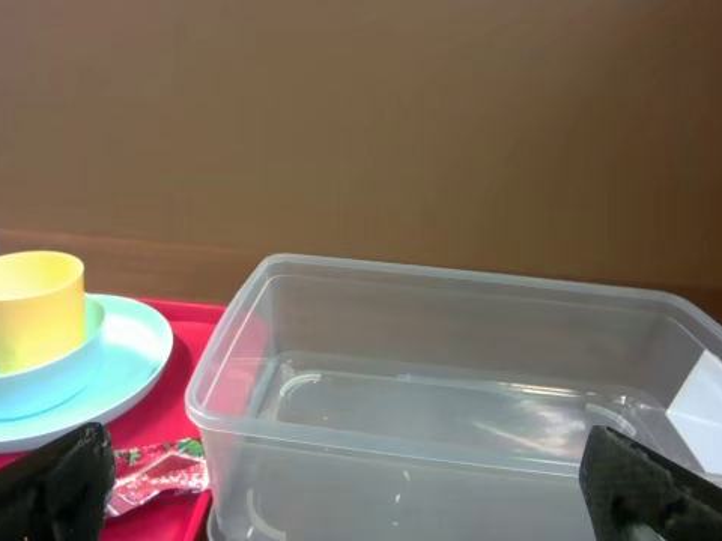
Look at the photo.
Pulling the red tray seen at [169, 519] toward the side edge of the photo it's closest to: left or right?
left

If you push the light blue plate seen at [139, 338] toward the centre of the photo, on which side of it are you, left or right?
left

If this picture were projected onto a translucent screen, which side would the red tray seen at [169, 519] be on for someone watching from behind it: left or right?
right

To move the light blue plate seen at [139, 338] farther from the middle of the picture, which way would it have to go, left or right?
left

